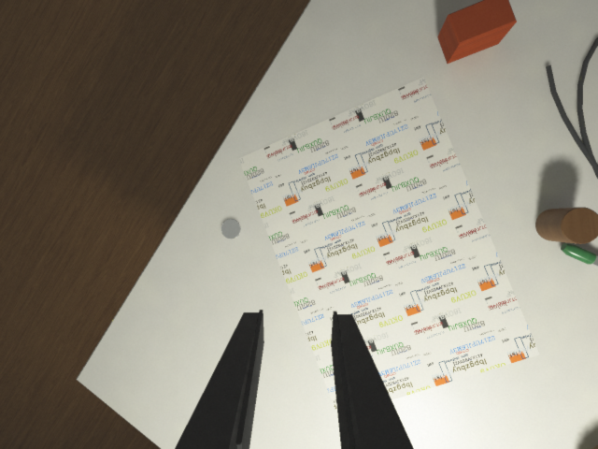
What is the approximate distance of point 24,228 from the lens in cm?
138.3

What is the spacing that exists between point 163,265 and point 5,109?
59.83 inches

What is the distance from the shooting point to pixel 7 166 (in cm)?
139.3

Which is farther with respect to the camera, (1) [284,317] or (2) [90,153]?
(2) [90,153]

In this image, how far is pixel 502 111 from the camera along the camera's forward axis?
0.340 meters

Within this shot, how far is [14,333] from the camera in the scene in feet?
4.574

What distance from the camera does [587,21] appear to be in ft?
1.076

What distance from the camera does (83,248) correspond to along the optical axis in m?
1.344

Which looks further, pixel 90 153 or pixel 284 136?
pixel 90 153

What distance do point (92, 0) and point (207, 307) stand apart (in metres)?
1.508

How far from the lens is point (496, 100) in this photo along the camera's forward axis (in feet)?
1.117

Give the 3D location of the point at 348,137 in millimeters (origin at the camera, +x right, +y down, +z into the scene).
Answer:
(51, -92, 363)

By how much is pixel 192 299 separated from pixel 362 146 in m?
0.251

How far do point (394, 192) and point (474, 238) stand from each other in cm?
9.0

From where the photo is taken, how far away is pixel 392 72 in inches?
13.99

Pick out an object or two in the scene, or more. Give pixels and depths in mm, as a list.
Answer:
- coin (231,228): 381 mm
- plug (579,253): 320 mm
- cylinder (568,224): 293 mm
- block (476,28): 305 mm

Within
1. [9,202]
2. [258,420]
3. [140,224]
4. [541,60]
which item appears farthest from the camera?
[9,202]

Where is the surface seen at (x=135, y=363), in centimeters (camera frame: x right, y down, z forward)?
(-19.0, 16.1, 40.2)
